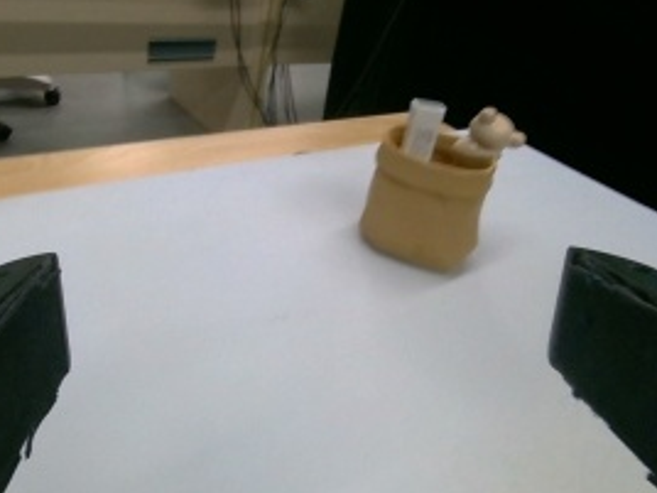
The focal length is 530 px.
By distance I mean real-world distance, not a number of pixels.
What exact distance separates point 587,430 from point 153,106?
206.6 centimetres

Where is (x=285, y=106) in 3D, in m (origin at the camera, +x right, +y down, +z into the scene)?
(-0.158, -0.502, 1.906)

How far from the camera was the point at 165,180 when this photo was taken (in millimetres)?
403

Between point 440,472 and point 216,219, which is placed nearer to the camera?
point 440,472

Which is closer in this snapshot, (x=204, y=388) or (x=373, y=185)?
(x=204, y=388)

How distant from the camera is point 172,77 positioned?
2208mm

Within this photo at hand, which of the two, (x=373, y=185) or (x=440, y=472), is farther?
(x=373, y=185)

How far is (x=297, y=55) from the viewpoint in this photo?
5.651ft

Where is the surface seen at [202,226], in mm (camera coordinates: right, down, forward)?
(-88, -14, 362)

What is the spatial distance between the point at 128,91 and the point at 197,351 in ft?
7.031

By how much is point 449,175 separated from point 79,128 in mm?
1767

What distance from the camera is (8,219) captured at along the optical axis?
1.045 feet

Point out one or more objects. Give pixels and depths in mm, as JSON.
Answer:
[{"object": "pouch", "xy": [425, 204], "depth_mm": 351}, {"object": "white tube", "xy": [425, 126], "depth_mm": 363}]

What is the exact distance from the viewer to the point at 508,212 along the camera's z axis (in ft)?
1.598

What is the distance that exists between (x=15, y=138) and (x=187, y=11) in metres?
0.736

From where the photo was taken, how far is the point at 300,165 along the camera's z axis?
475 mm

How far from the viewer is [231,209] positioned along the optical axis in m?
0.389

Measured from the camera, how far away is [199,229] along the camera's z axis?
1.180ft
